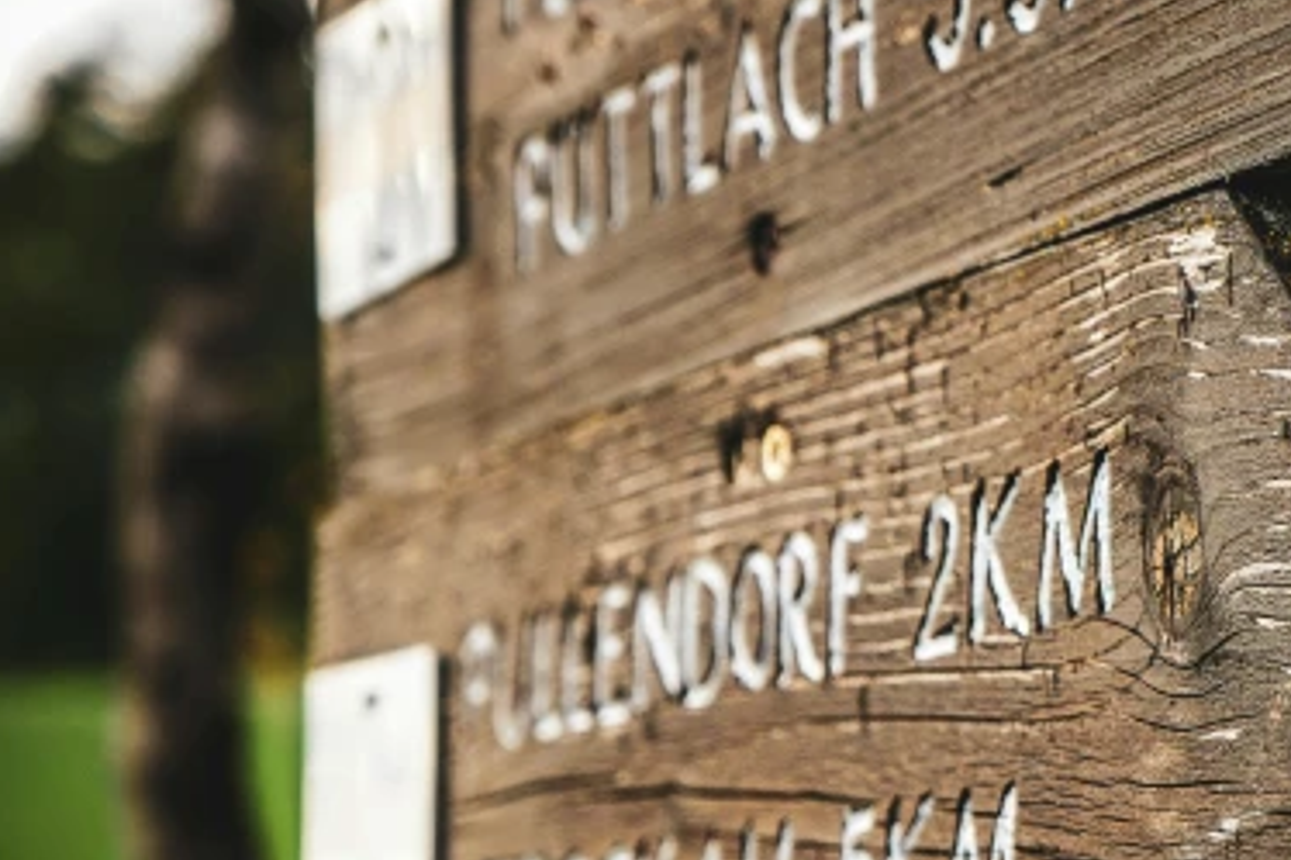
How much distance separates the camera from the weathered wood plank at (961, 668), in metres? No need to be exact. Around 0.76 metres.
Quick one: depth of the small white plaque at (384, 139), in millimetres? The small white plaque at (384, 139) sits about 1022 millimetres away.
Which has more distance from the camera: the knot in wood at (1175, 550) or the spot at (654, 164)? That would be the spot at (654, 164).
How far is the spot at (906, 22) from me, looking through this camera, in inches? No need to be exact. It's roughly 31 inches from the lens.
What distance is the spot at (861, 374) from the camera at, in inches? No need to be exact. Close to 32 inches.
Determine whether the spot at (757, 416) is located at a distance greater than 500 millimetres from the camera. yes
